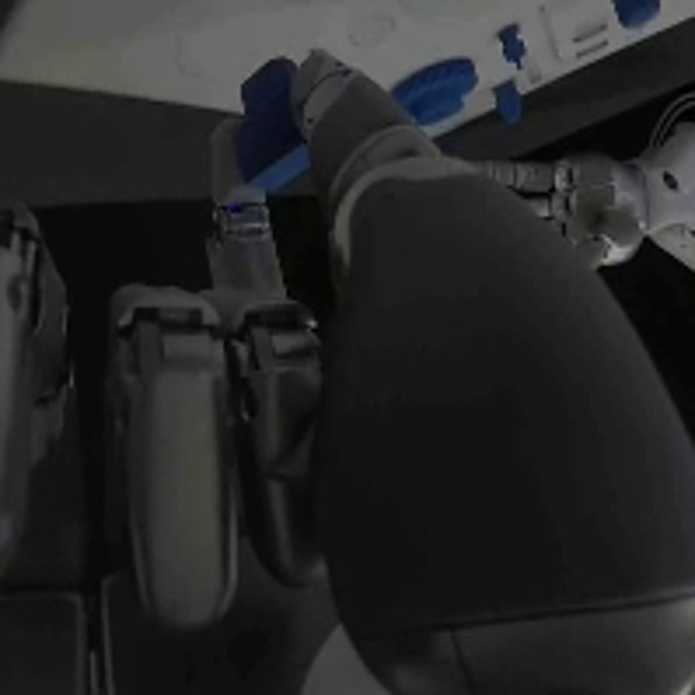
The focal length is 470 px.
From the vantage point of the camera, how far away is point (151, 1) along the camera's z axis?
131 mm

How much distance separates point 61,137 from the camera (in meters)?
0.199

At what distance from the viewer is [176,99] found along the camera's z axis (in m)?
0.203

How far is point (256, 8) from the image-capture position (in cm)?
15.5

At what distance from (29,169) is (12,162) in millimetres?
15

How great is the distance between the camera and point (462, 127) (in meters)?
0.448

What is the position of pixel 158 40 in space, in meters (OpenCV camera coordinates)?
(-0.073, -0.092, 0.153)

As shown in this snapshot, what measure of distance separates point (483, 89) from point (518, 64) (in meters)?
0.097

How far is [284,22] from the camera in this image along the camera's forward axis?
171mm

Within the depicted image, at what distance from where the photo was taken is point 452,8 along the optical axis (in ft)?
0.589

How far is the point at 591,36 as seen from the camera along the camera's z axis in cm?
26.1

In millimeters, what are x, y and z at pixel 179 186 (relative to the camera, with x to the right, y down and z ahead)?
(-131, -97, 339)

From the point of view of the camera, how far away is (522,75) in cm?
33.0

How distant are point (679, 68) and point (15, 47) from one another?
67.4 centimetres

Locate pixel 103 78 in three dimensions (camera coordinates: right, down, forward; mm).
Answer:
(-101, -85, 162)
